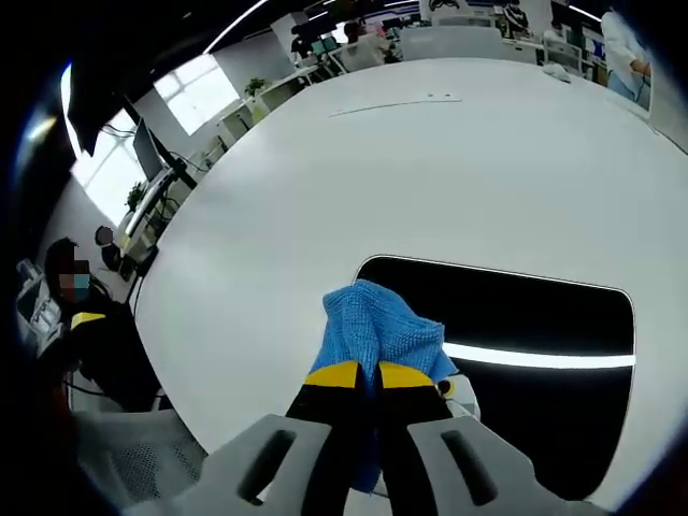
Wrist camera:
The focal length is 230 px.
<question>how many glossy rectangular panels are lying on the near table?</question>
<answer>one</answer>
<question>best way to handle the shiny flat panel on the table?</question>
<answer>hold by the edges, avoid scratching it</answer>
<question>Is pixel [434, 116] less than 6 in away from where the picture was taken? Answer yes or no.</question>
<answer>no</answer>
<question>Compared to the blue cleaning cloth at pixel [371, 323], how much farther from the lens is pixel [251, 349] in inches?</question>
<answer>2.2 in</answer>
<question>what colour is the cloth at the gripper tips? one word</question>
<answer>blue</answer>
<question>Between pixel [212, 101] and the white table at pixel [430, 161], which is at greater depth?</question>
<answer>pixel [212, 101]</answer>
